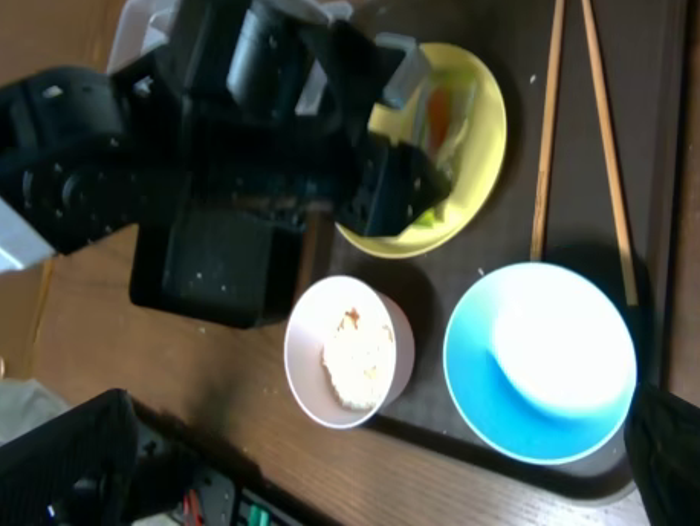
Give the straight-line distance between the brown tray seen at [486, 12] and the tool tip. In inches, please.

The Euclidean distance from the gripper fingertips to the brown tray is 15.9 in.

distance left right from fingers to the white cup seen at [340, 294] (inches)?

The lateral shift required before the jaws line up with the white cup is 1.1 in left.

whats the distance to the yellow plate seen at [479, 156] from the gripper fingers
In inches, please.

The yellow plate sits 12.9 in from the gripper's fingertips.

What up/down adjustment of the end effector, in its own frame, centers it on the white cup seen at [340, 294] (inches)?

The TCP, moving up or down in the gripper's frame to center on the white cup seen at [340, 294], needs to go 5.6 in down.

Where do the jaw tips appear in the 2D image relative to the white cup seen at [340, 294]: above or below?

In the 2D image, the jaw tips are below the white cup seen at [340, 294].

